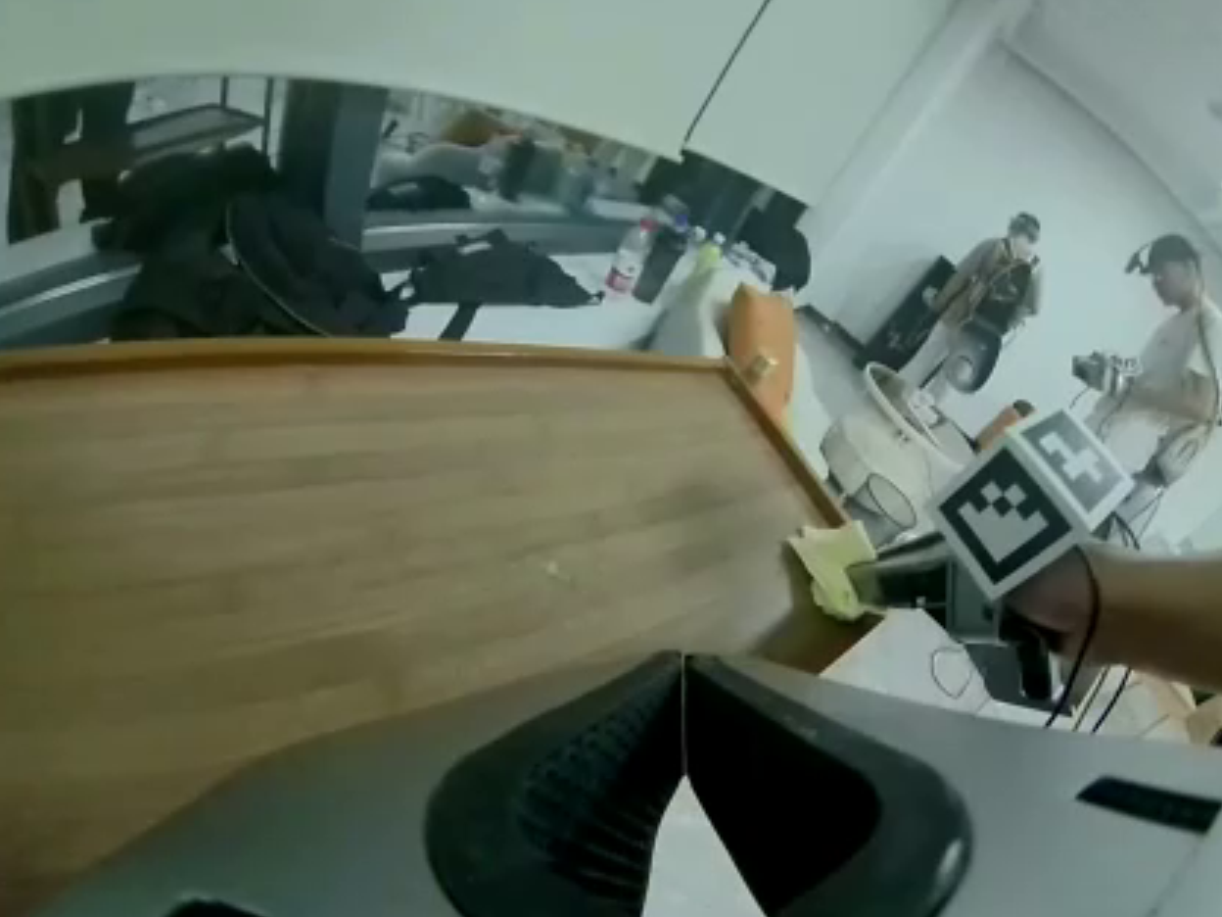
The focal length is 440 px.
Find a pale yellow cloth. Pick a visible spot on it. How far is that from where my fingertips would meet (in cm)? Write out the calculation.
Where the fingertips would meet: pixel (702, 645), depth ≈ 11.0 cm
Pale yellow cloth: pixel (829, 551), depth ≈ 33.7 cm
Ahead = object depth - fingertip depth = 33.7 - 11.0 = 22.7 cm
Right of the fingertips ≈ 11.7 cm
Down from the fingertips ≈ 3.4 cm
Straight-line distance = √(ahead² + right² + down²) = √(22.7² + 11.7² + 3.4²) = 25.8 cm
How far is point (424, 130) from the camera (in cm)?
118.3
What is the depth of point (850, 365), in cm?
319.5
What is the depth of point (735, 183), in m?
1.78
